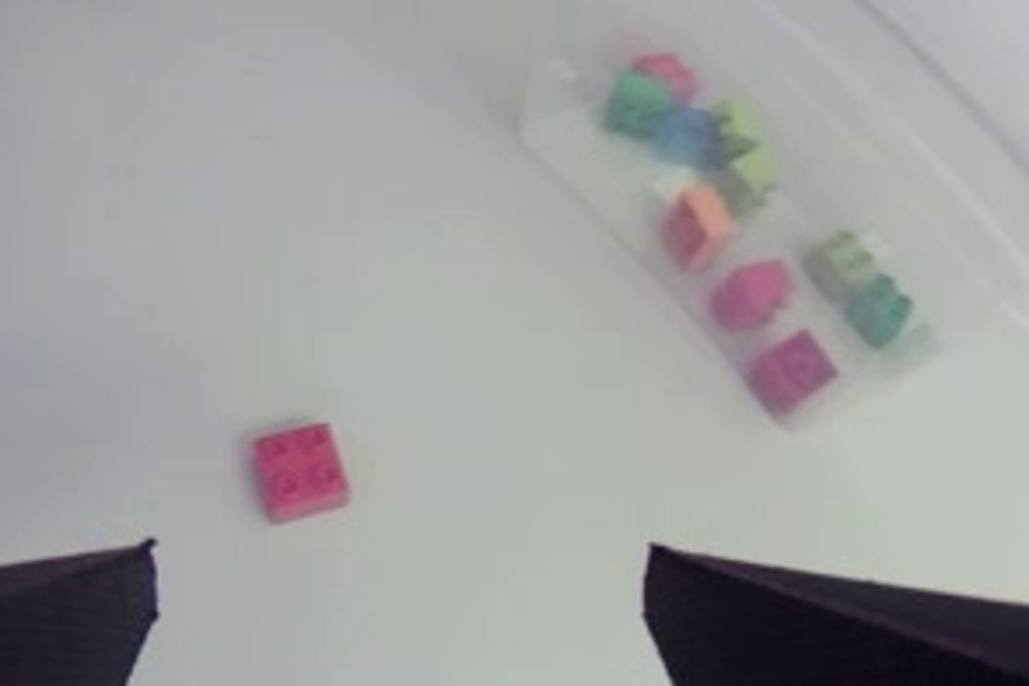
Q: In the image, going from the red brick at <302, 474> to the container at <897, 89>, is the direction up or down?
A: up
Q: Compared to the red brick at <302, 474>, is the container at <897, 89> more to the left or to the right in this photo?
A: right
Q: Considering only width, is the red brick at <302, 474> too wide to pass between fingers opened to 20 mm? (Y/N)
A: Y
